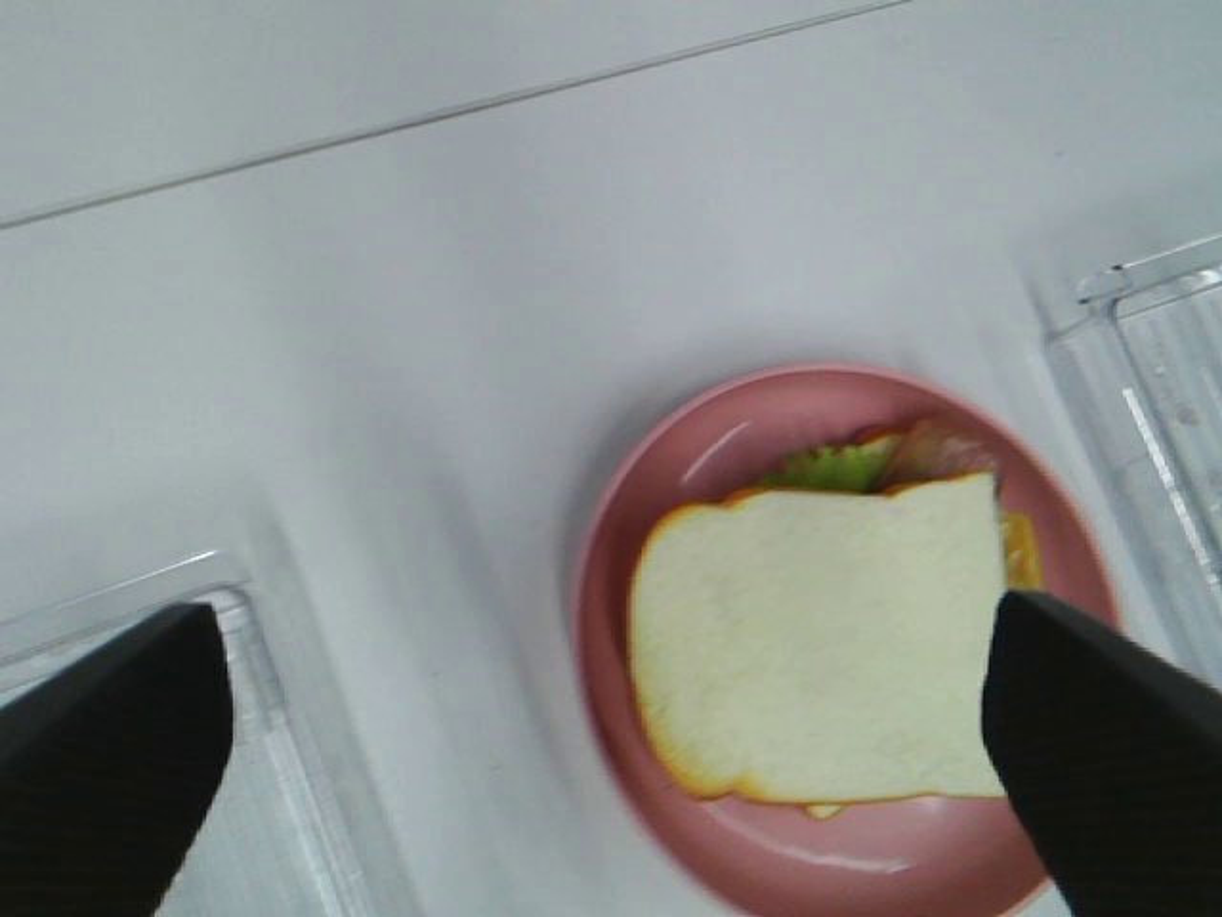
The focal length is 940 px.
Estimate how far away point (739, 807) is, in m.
0.348
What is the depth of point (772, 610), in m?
0.320
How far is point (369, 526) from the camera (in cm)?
35.0
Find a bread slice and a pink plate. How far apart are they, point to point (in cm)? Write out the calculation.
Bread slice: at (812, 629), depth: about 32.4 cm
Pink plate: at (913, 858), depth: about 35.2 cm
Offset across the image: about 10.0 cm
Depth offset = 35.2 - 32.4 = 2.8 cm
Total distance = sqrt(offset across the image^2 + depth offset^2) = sqrt(10.0^2 + 2.8^2) = 10.4 cm
